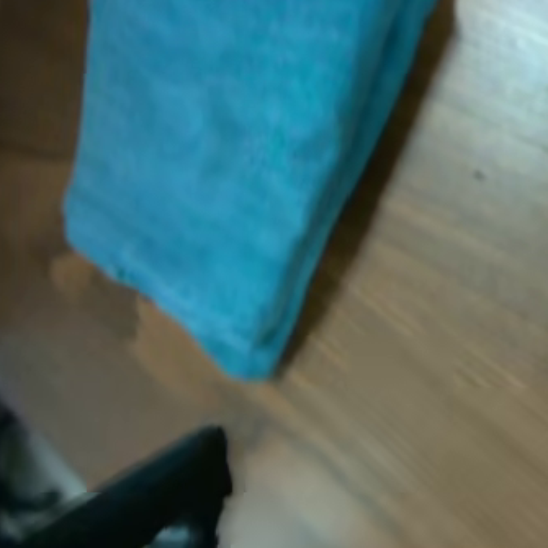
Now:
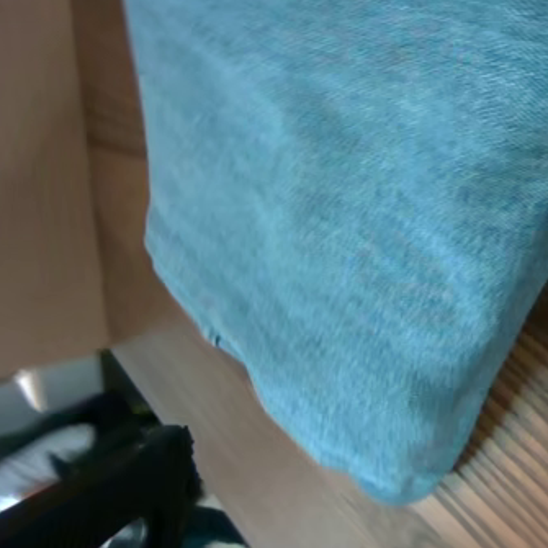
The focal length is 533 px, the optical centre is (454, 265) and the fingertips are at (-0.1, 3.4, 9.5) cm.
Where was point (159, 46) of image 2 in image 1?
[113, 72]
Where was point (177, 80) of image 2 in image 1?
[124, 95]
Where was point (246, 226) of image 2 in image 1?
[158, 187]
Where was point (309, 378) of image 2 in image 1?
[198, 272]
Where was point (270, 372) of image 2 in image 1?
[169, 276]
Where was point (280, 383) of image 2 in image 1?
[176, 281]
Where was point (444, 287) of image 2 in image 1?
[283, 206]
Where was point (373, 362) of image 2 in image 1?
[240, 254]
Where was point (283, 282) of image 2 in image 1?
[184, 218]
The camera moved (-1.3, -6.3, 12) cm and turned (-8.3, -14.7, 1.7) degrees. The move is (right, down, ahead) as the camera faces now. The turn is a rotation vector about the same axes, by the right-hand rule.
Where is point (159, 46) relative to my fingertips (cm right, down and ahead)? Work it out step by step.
In image 1: (113, 72)
Lens distortion: small
Corrected for the turn = (113, 72) rotated by (8.3, 14.7, -1.7) degrees = (262, 17)
Parallax in x = 262 − 159 = 103 px
Pixels from centre = 262 − 454 = -192 px
Depth = (focal length × move right − pixels from centre × move ahead) / parallax = (533 × (-1.3) − (-192) × 12) / 103 = (-692.9 − (-2304)) / 103 = 1611.1 / 103 = 15.6 cm
Right of the camera = (x − centre x) × depth / focal length = (159 − 454) × 15.6 / 533 = -8.6 cm
Down from the camera = (y − centre y) × depth / focal length = (46 − 265) × 15.6 / 533 = -6.4 cm
From the fingertips = (right, down, depth) − fingertips = (-8.6, -6.4, 15.6) − (-0.1, 3.4, 9.5) = (-8.5, -9.8, 6.1) cm
Would the fingertips close on that exact spot? no
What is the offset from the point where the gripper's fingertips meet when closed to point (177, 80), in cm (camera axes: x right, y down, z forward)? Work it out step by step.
In image 1: (124, 95)
Lens distortion: small
Corrected for the turn = (124, 95) rotated by (8.3, 14.7, -1.7) degrees = (273, 38)
Parallax in x = 273 − 177 = 96 px
Pixels from centre = 273 − 454 = -181 px
Depth = (focal length × move right − pixels from centre × move ahead) / parallax = (533 × (-1.3) − (-181) × 12) / 96 = (-692.9 − (-2172)) / 96 = 1479.1 / 96 = 15.4 cm
Right of the camera = (x − centre x) × depth / focal length = (177 − 454) × 15.4 / 533 = -8.0 cm
Down from the camera = (y − centre y) × depth / focal length = (80 − 265) × 15.4 / 533 = -5.3 cm
From the fingertips = (right, down, depth) − fingertips = (-8.0, -5.3, 15.4) − (-0.1, 3.4, 9.5) = (-7.9, -8.7, 5.9) cm
Would the fingertips close on that exact spot? no
